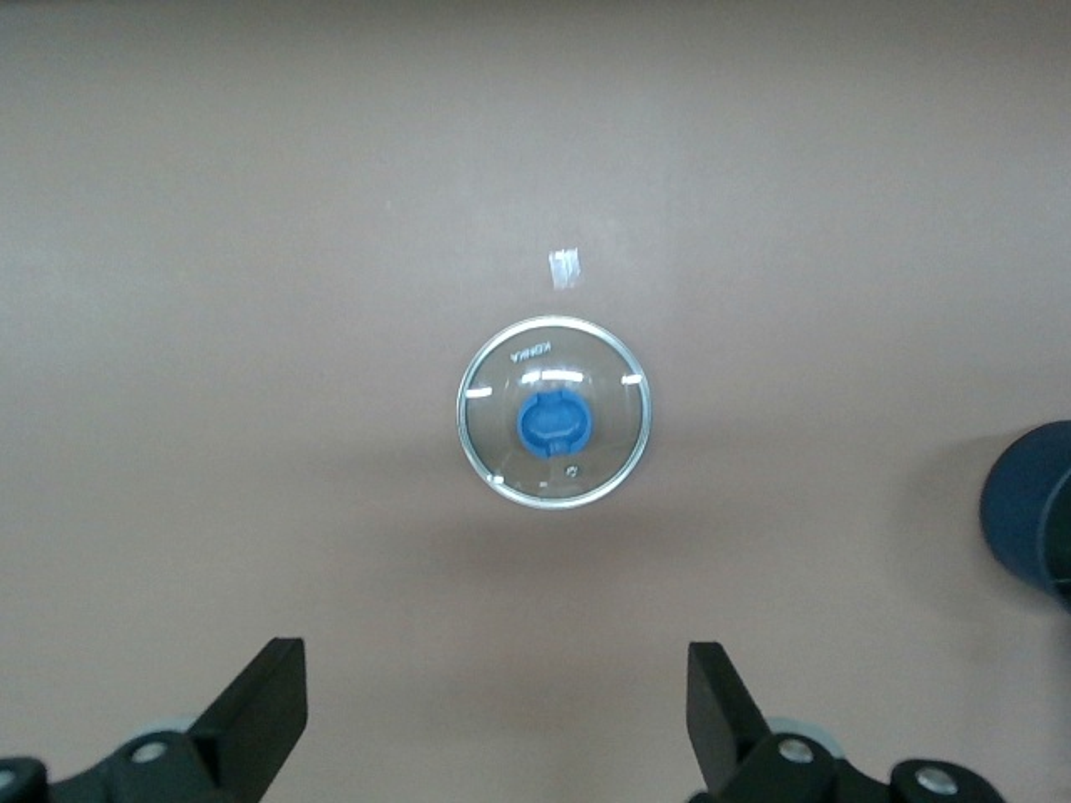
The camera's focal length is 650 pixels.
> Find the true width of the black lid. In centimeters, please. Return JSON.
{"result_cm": null}
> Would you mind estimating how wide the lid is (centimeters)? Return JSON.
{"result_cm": 17.3}
